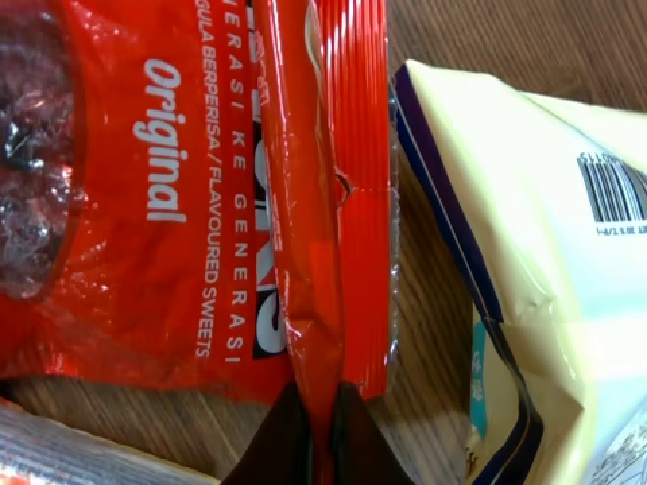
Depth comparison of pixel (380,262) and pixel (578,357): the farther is pixel (380,262).
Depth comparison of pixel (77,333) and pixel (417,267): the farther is pixel (417,267).
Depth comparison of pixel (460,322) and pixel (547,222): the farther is pixel (460,322).
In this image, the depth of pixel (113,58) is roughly 8.1 centimetres.
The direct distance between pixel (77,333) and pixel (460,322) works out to 10.4 centimetres.
